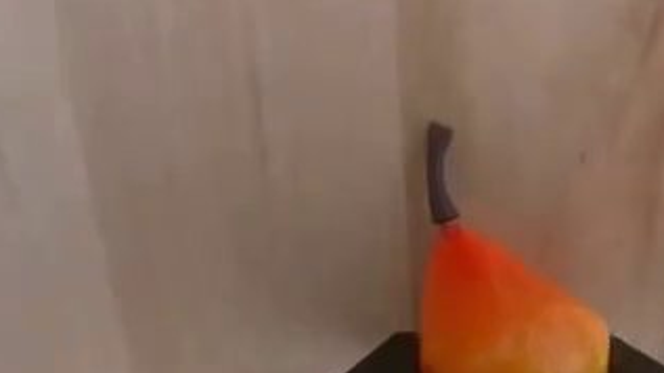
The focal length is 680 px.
1. please estimate depth for the pear at 503,361
0.088 meters.
2. What is the depth value of the spot at pixel 382,304?
0.112 meters.
3. Give the depth of the spot at pixel 197,172 relative to the camera.
0.107 meters.
4. Tell me if the spot at pixel 547,47 is nearer to the camera than 0.04 meters. Return a boolean.
False
5. What depth does the camera see the spot at pixel 522,51 at?
0.100 meters.
6. How far is the spot at pixel 539,306 from me, looking through this camera?
0.091 meters.
